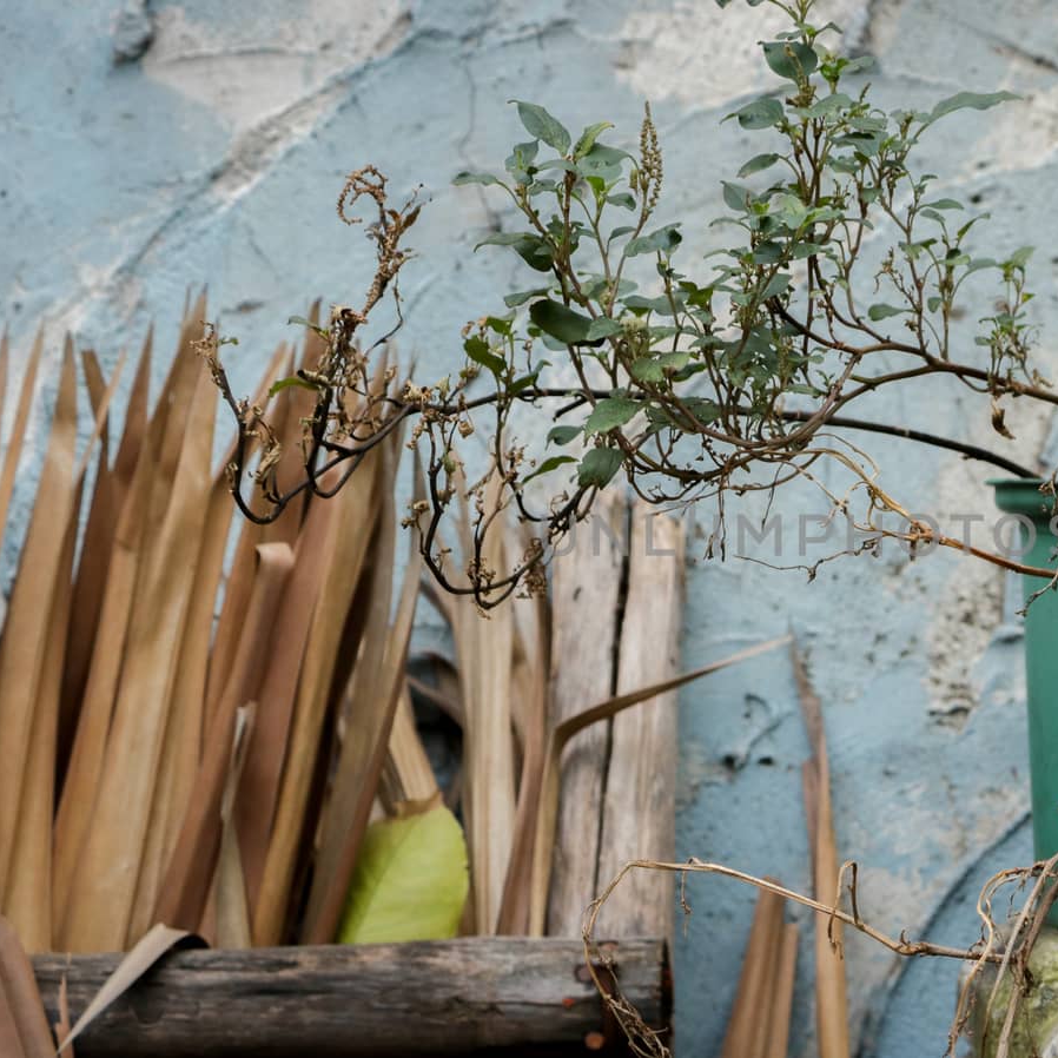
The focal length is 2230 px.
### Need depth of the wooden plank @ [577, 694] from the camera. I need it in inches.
51.0

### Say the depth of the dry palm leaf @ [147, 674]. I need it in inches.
46.3

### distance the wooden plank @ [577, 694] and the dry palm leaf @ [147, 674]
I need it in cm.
24.6

